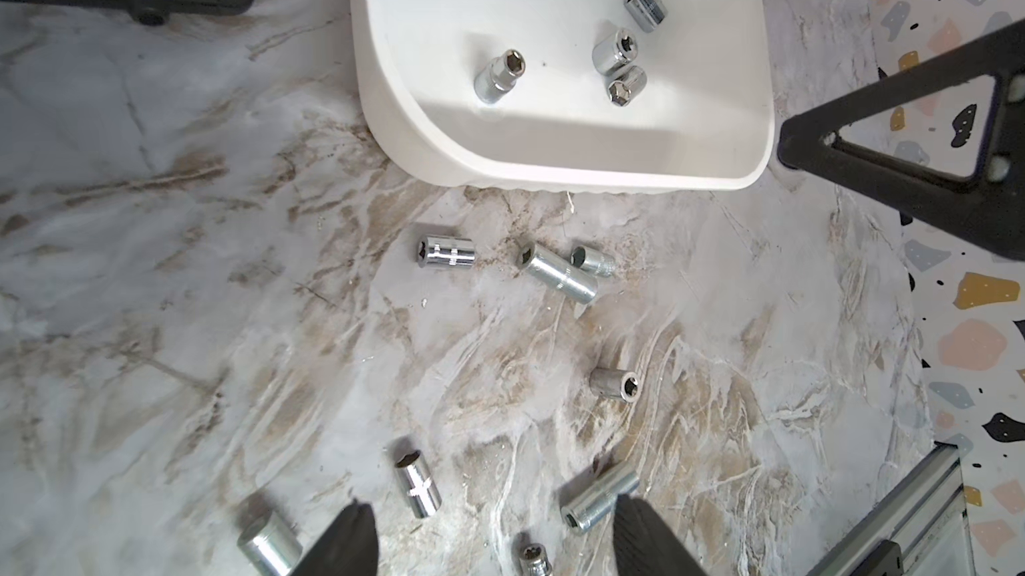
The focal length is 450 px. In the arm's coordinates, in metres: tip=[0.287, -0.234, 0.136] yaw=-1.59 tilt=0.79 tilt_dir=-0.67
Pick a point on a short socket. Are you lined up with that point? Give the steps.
Short socket: at (418, 484)
Going straight down, the gripper lands at: (352, 424)
Offset right in the picture: about 0.026 m
Offset up in the picture: about -0.025 m
Picture right, in the arm's axes = (cos(yaw), sin(yaw)) = (cos(-1.59), sin(-1.59)) = (-0.019, -1.000)
Picture up, in the arm's axes = (-sin(yaw), cos(yaw)) = (1.000, -0.019)
Move = offset right * picture right + offset up * picture up = 0.026 * (-0.019, -1.000) + (-0.025) * (1.000, -0.019) = (-0.025, -0.026) m
New position = tip + move = (0.287, -0.234) + (-0.025, -0.026) = (0.262, -0.260) m
Length of the move = sqrt((-0.025)^2 + (-0.026)^2) = 0.036 m
Lined up (within 0.02 m)? 0.036 >= 0.02, so no
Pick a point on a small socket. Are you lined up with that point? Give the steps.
Small socket: at (627, 87)
Going straight down, the gripper lands at: (352, 424)
Offset right in the picture: about 0.158 m
Offset up in the picture: about 0.180 m
Picture right, in the arm's axes = (cos(yaw), sin(yaw)) = (cos(-1.59), sin(-1.59)) = (-0.019, -1.000)
Picture up, in the arm's axes = (-sin(yaw), cos(yaw)) = (1.000, -0.019)
Move = offset right * picture right + offset up * picture up = 0.158 * (-0.019, -1.000) + 0.180 * (1.000, -0.019) = (0.177, -0.161) m
New position = tip + move = (0.287, -0.234) + (0.177, -0.161) = (0.464, -0.395) m
Length of the move = sqrt(0.177^2 + (-0.161)^2) = 0.239 m
Lined up (within 0.02 m)? 0.239 >= 0.02, so no
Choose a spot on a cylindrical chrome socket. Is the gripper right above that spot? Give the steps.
Cylindrical chrome socket: at (542, 264)
Going straight down, the gripper lands at: (352, 424)
Offset right in the picture: about 0.093 m
Offset up in the picture: about 0.070 m
Picture right, in the arm's axes = (cos(yaw), sin(yaw)) = (cos(-1.59), sin(-1.59)) = (-0.019, -1.000)
Picture up, in the arm's axes = (-sin(yaw), cos(yaw)) = (1.000, -0.019)
Move = offset right * picture right + offset up * picture up = 0.093 * (-0.019, -1.000) + 0.070 * (1.000, -0.019) = (0.068, -0.094) m
New position = tip + move = (0.287, -0.234) + (0.068, -0.094) = (0.355, -0.328) m
Length of the move = sqrt(0.068^2 + (-0.094)^2) = 0.116 m
Lined up (within 0.02 m)? 0.116 >= 0.02, so no
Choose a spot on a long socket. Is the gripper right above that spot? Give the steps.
Long socket: at (592, 504)
Going straight down, the gripper lands at: (352, 424)
Offset right in the picture: about 0.126 m
Offset up in the picture: about -0.051 m
Picture right, in the arm's axes = (cos(yaw), sin(yaw)) = (cos(-1.59), sin(-1.59)) = (-0.019, -1.000)
Picture up, in the arm's axes = (-sin(yaw), cos(yaw)) = (1.000, -0.019)
Move = offset right * picture right + offset up * picture up = 0.126 * (-0.019, -1.000) + (-0.051) * (1.000, -0.019) = (-0.053, -0.125) m
New position = tip + move = (0.287, -0.234) + (-0.053, -0.125) = (0.234, -0.359) m
Length of the move = sqrt((-0.053)^2 + (-0.125)^2) = 0.136 m
Lined up (within 0.02 m)? 0.136 >= 0.02, so no
